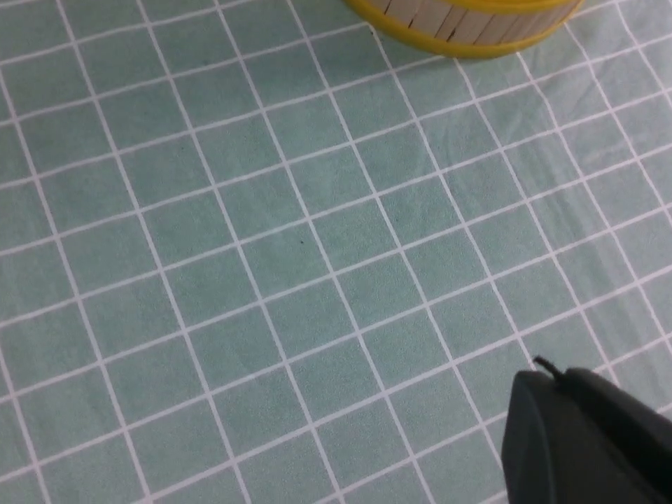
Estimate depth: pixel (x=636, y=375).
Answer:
approx. 418 mm
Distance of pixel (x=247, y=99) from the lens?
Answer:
approx. 413 mm
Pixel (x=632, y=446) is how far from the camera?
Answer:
approx. 94 mm
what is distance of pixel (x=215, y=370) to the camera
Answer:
approx. 365 mm
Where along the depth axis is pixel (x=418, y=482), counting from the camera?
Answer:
approx. 372 mm
